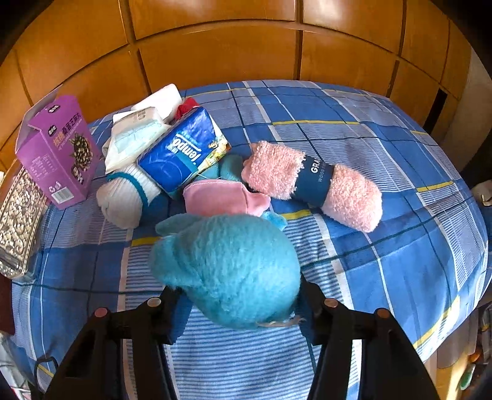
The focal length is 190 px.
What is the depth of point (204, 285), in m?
0.077
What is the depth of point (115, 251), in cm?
14.4
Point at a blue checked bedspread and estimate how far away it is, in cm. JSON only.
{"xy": [82, 264], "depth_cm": 13.3}
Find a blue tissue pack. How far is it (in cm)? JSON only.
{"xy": [193, 143], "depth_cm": 14.7}
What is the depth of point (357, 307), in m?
0.109
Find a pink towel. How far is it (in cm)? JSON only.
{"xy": [207, 198], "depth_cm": 13.2}
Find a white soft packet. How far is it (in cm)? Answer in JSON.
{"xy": [134, 134], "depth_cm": 15.0}
